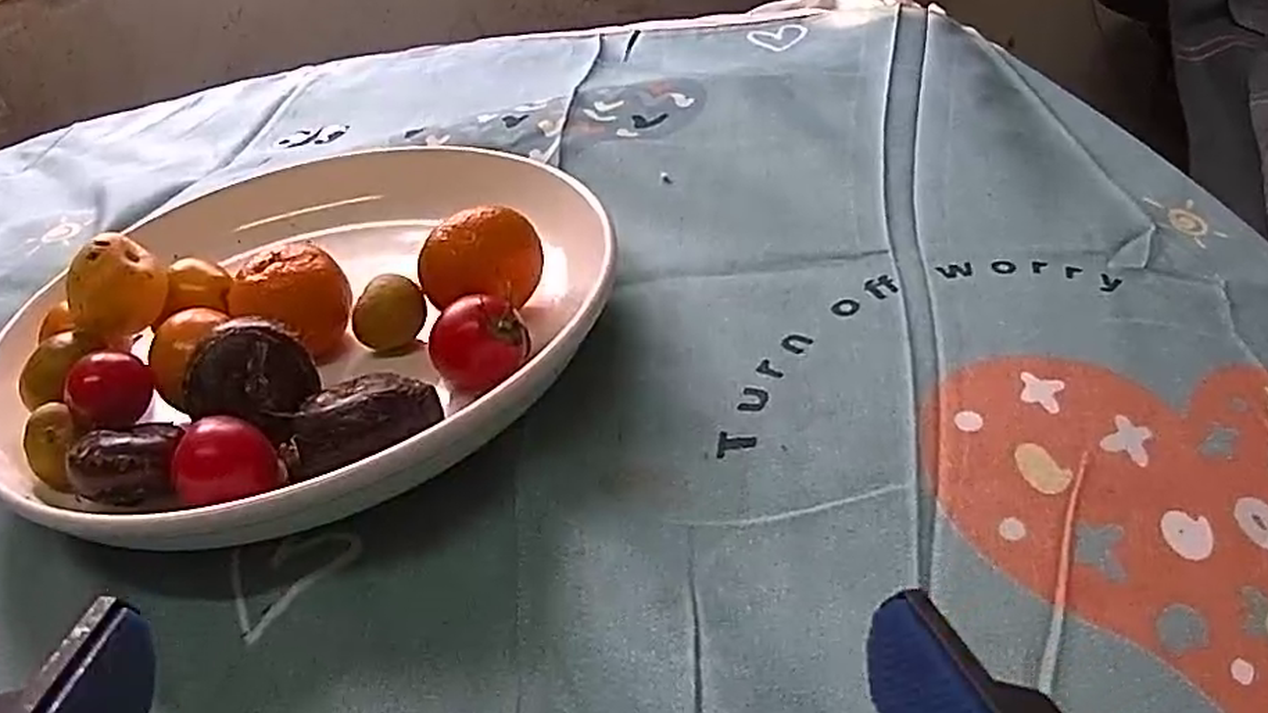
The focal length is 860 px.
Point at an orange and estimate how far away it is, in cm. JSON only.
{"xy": [477, 251], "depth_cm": 28.7}
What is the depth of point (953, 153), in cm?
34.5
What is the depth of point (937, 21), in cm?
50.2
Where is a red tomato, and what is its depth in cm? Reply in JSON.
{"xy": [224, 458], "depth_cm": 22.8}
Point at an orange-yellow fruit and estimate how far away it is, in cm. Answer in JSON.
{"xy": [178, 339], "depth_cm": 27.0}
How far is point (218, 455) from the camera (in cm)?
22.7
